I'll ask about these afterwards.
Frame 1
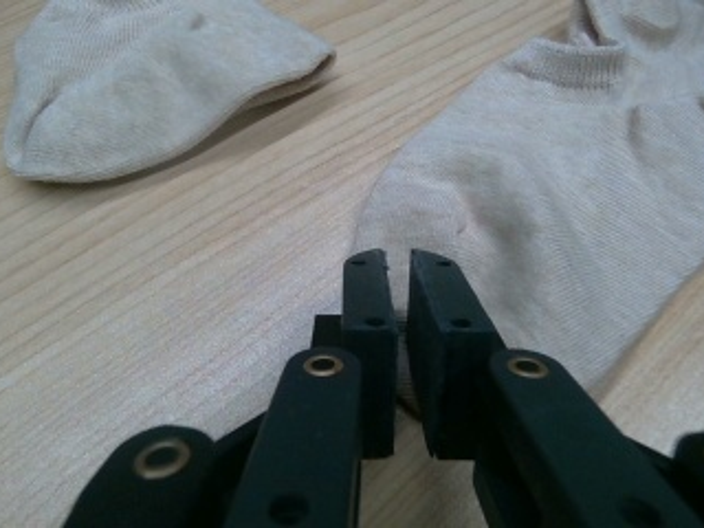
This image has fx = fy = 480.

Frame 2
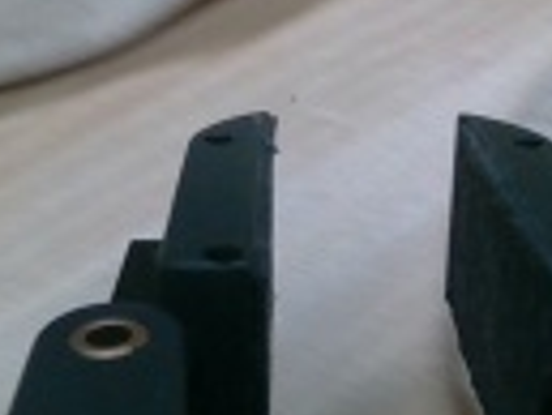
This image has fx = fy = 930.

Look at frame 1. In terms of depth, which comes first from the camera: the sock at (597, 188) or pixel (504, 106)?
sock at (597, 188)
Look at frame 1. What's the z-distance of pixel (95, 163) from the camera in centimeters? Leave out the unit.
13.0
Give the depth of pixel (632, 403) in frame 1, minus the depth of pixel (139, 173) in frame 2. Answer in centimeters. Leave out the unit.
-4.7
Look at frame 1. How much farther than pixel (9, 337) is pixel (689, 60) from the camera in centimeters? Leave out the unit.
4.5
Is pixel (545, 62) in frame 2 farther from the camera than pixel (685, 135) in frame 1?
Yes.
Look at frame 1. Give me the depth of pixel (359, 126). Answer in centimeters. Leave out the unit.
14.9
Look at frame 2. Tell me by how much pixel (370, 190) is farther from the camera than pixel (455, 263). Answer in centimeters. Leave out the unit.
3.7
